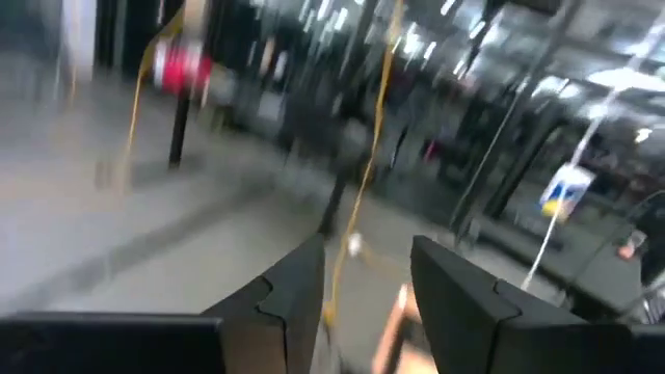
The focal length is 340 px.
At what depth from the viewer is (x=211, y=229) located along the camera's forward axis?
7.053ft

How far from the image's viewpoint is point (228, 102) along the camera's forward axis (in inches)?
80.79

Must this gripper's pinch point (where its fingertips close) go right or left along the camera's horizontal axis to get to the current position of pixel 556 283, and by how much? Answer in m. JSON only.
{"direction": "right", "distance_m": 0.569}

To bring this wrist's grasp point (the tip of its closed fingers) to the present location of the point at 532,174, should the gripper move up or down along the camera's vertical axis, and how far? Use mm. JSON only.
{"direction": "up", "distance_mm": 70}

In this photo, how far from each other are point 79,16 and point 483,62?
428.9 centimetres

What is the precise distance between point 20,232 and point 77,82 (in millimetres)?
2703

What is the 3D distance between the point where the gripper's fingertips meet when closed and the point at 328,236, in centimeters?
246.6

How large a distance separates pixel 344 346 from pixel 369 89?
7.941 feet

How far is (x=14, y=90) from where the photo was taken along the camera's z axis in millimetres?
2900

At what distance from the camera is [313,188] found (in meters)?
3.094

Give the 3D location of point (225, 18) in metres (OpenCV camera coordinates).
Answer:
(-1.145, -1.796, 3.480)

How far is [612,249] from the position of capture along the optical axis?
112.4 centimetres

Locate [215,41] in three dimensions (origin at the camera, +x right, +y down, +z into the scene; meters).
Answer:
(-1.286, -1.599, 3.575)

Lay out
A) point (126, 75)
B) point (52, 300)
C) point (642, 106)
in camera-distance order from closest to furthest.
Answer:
1. point (52, 300)
2. point (642, 106)
3. point (126, 75)

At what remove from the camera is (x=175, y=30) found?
3.506 metres

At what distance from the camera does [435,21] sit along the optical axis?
2.997m

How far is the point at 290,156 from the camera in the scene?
3.503 meters

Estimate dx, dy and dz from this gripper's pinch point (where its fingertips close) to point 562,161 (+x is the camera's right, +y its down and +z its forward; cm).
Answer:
(66.4, -10.5, 88.1)

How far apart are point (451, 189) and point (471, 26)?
1.564m

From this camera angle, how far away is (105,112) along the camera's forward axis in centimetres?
316.0

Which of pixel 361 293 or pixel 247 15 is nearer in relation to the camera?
pixel 361 293

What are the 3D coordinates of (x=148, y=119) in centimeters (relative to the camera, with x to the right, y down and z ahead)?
(-187.6, -70.4, 333.6)

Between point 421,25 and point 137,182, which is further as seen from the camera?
point 421,25

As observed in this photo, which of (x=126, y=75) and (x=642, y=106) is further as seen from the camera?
(x=126, y=75)

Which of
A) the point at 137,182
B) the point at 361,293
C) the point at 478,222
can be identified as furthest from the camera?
the point at 137,182

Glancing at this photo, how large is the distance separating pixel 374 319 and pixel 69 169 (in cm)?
217.8

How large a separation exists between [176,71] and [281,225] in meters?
1.255
